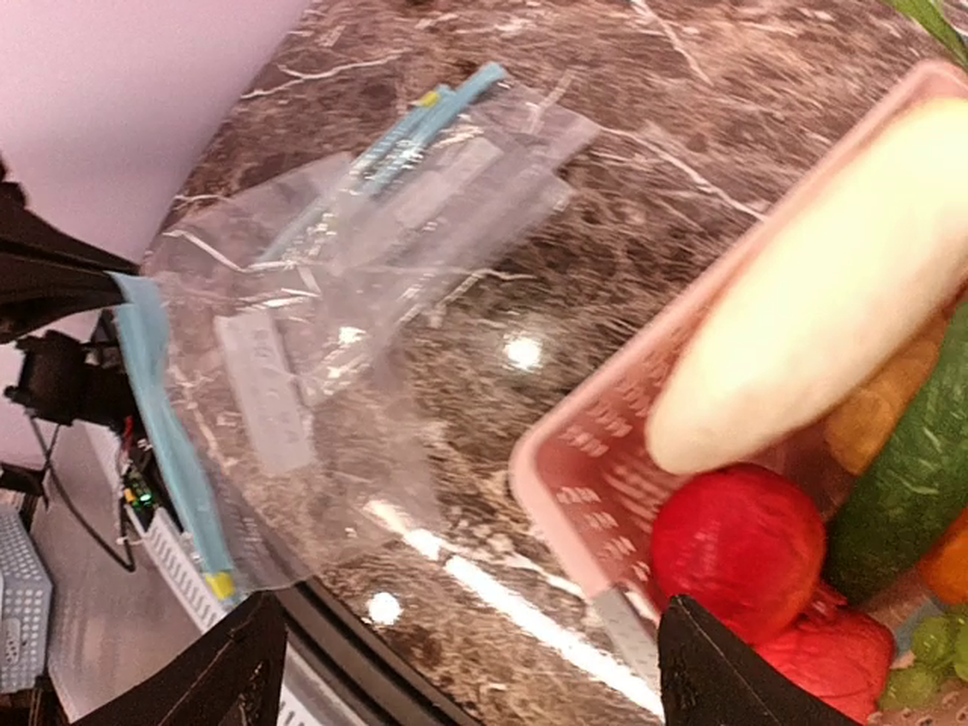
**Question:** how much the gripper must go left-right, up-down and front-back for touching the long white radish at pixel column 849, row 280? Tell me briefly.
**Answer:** 4.8 in right, 2.1 in up and 2.9 in forward, gripper frame.

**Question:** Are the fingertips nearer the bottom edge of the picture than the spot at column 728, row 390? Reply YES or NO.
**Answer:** YES.

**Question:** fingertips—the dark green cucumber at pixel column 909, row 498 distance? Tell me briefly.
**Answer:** Close to 6.0 in.

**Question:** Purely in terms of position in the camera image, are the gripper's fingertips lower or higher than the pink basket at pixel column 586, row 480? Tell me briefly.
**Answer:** In the camera image, the gripper's fingertips appear lower than the pink basket at pixel column 586, row 480.

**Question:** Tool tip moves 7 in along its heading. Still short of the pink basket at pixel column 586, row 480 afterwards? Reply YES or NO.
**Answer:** NO

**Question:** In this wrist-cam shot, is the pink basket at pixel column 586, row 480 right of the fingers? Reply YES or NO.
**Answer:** YES

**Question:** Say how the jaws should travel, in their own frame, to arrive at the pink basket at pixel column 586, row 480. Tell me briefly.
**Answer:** Go 1.8 in right, 1.8 in down and 4.1 in forward.

